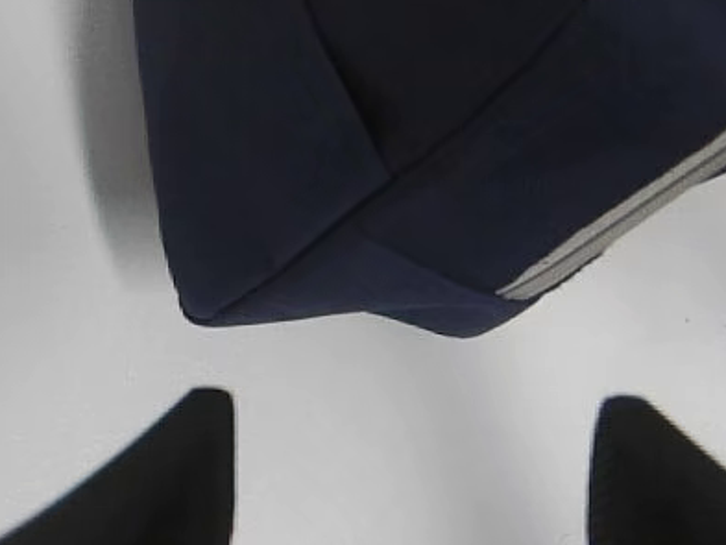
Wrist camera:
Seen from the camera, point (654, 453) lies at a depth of 10.0 centimetres.
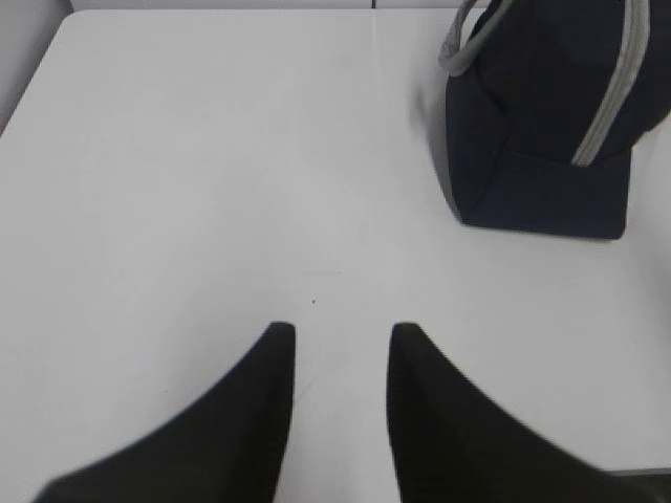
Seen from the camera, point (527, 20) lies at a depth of 34.7 centimetres.
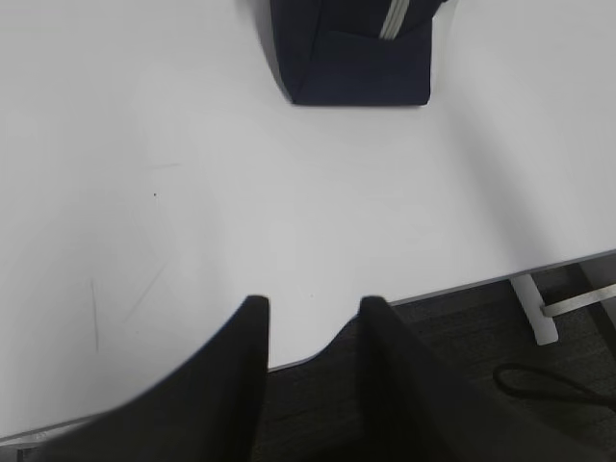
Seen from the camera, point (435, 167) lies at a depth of 43.0 centimetres.
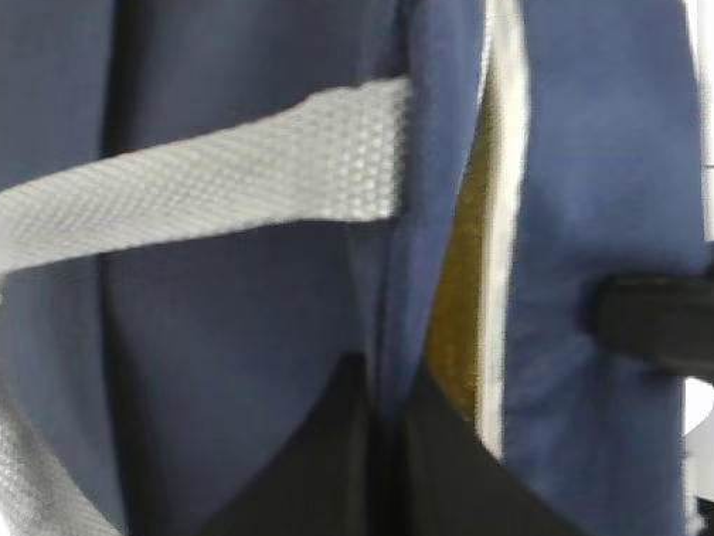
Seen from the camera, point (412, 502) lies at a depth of 7.8 centimetres.
